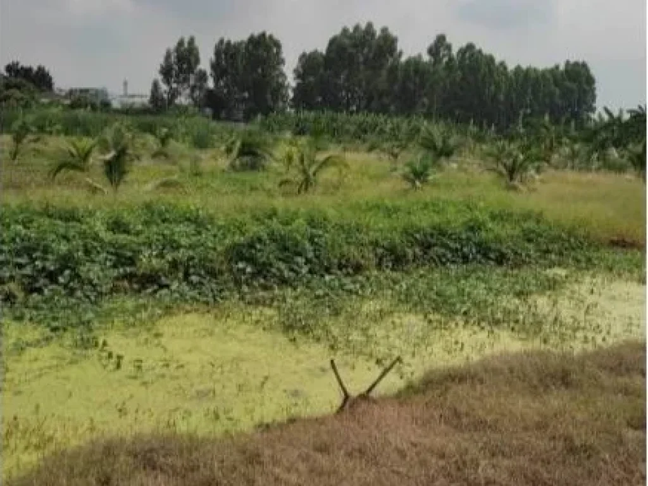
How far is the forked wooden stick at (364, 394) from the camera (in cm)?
341.4
